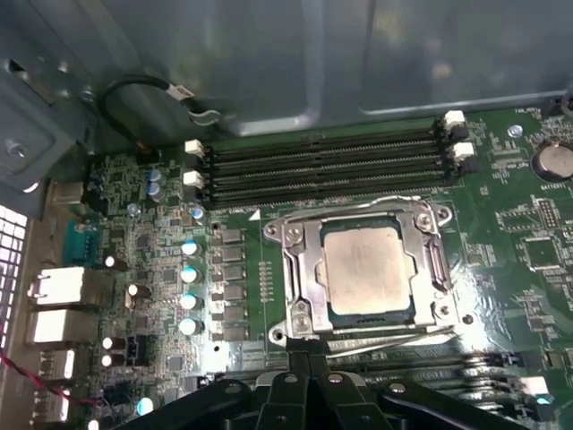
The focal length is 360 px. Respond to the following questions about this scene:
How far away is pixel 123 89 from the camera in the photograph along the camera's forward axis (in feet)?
0.582

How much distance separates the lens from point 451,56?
175 millimetres

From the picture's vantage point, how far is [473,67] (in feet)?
0.598

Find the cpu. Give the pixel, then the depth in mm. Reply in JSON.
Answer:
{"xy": [367, 270], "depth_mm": 181}

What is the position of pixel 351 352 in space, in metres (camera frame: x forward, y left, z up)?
(0.175, -0.033, -0.065)

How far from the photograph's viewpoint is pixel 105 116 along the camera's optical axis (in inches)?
7.25

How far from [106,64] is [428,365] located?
21.0 cm

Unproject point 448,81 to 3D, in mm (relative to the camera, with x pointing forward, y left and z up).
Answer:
(190, -89, 75)

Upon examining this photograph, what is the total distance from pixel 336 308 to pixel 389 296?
27mm

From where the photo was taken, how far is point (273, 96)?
196 millimetres

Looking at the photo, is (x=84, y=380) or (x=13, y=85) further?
(x=84, y=380)

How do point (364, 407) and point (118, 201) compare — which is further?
point (118, 201)

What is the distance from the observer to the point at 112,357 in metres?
0.175

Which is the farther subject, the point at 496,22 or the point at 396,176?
the point at 396,176

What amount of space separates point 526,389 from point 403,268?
71 millimetres

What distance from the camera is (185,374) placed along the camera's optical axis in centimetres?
18.0

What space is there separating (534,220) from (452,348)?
84 millimetres

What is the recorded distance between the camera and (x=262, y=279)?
0.193m
